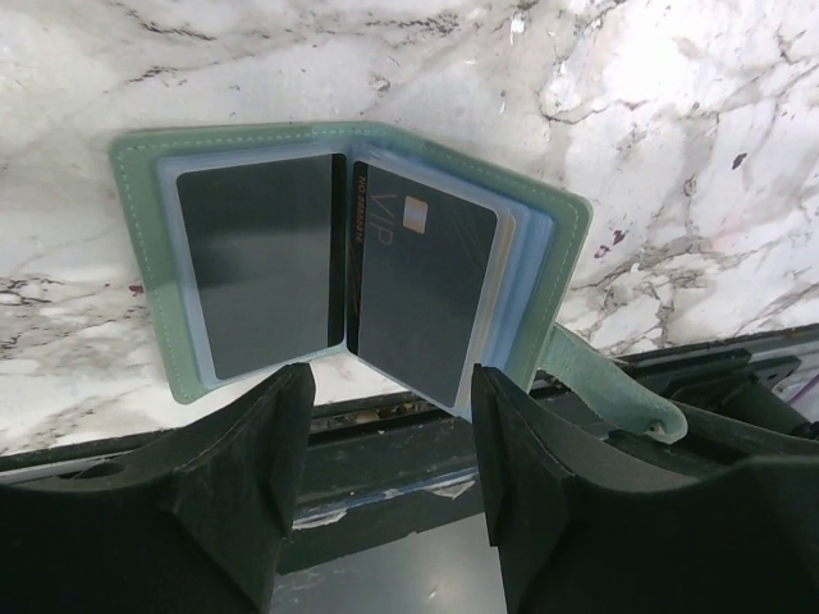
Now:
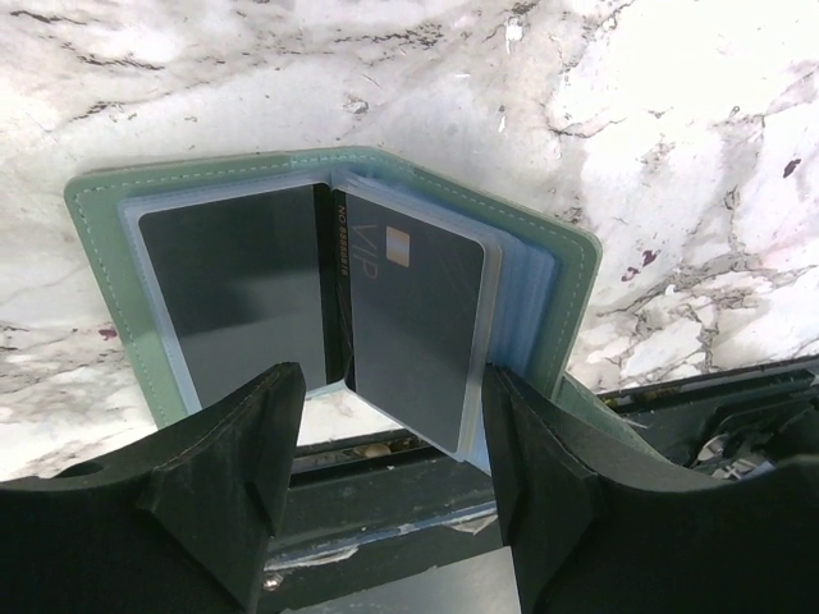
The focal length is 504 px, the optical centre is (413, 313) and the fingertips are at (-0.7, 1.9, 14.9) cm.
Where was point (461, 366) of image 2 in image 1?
[467, 325]
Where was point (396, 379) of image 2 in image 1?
[402, 336]
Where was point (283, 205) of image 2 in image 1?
[304, 172]
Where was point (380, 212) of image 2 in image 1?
[401, 183]
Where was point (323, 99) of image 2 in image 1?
[351, 76]
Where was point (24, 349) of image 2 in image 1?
[58, 302]
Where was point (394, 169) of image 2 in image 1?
[406, 143]
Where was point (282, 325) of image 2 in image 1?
[293, 287]
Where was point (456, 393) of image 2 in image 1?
[459, 351]
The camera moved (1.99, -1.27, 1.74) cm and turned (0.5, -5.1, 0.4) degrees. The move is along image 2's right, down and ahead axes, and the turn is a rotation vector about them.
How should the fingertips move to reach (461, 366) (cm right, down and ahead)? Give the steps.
Match in image 1: (467, 325)
Lens distortion: small
Corrected for the turn = (467, 325) rotated by (-0.5, 5.1, -0.4) degrees = (513, 329)
Shift in x = 513 - 461 = 52 px
Pixels from centre = 513 - 413 = 100 px
Depth = (focal length * move right - pixels from centre * move ahead) / shift = (504 * 1.99 - 100 * 1.74) / 52 = (1002.96 - 174) / 52 = 828.96 / 52 = 15.9 cm
Right of the camera = (x - centre x) * depth / focal length = (461 - 413) * 15.9 / 504 = 1.5 cm
Down from the camera = (y - centre y) * depth / focal length = (366 - 313) * 15.9 / 504 = 1.7 cm
From the fingertips = (right, down, depth) - fingertips = (1.5, 1.7, 15.9) - (-0.7, 1.9, 14.9) = (2.2, -0.2, 1.0) cm
Between the fingers? maybe
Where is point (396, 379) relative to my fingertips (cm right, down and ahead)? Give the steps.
Match in image 1: (402, 336)
Lens distortion: small
Corrected for the turn = (402, 336) rotated by (-0.5, 5.1, -0.4) degrees = (447, 340)
Shift in x = 447 - 396 = 51 px
Pixels from centre = 447 - 413 = 34 px
Depth = (focal length * move right - pixels from centre * move ahead) / shift = (504 * 1.99 - 34 * 1.74) / 51 = (1002.96 - 59.16) / 51 = 943.8 / 51 = 18.5 cm
Right of the camera = (x - centre x) * depth / focal length = (396 - 413) * 18.5 / 504 = -0.6 cm
Down from the camera = (y - centre y) * depth / focal length = (379 - 313) * 18.5 / 504 = 2.4 cm
From the fingertips = (right, down, depth) - fingertips = (-0.6, 2.4, 18.5) - (-0.7, 1.9, 14.9) = (0.1, 0.5, 3.6) cm
Between the fingers? no
